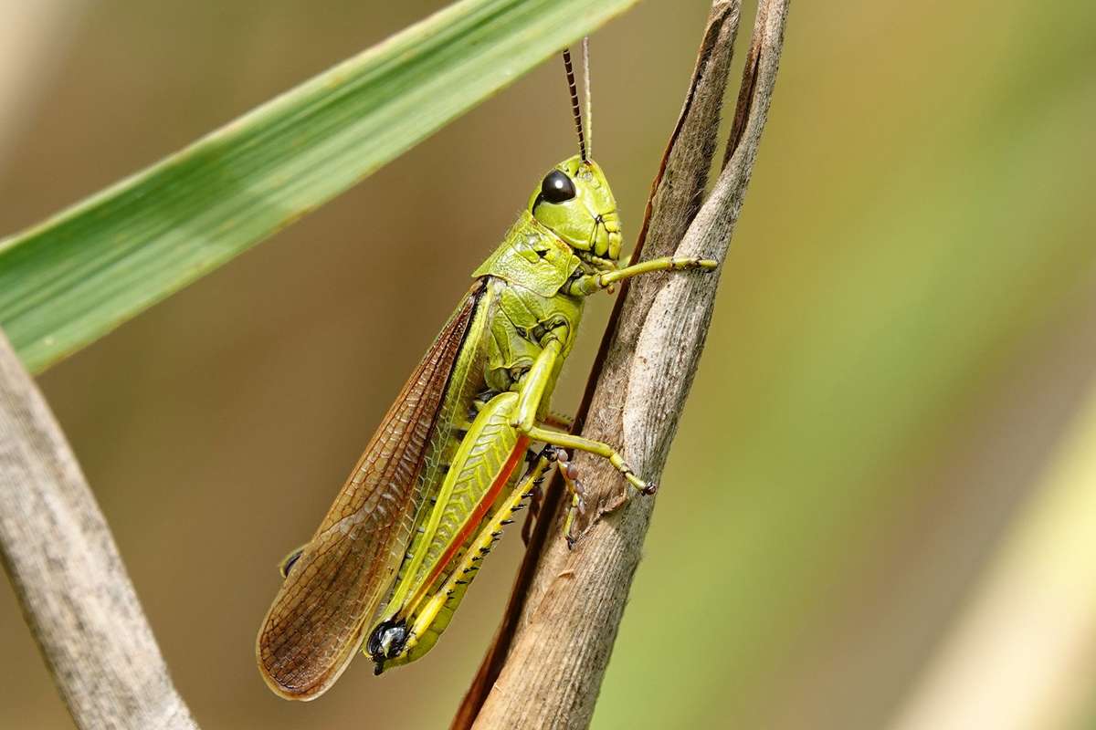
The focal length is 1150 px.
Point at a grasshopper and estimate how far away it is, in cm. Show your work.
Location: (457, 444)
Edges: (303, 698), (610, 191)
Span in the image = √((610 - 303)² + (698 - 191)²) = 593 px
Physical span ≈ 3.0 cm
Depth = focal length · physical span / span in the image = 1150 · 3.0 / 593 = 5.8 cm
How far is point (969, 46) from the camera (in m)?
0.06
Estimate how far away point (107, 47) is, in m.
0.08
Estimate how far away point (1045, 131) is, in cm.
6.0
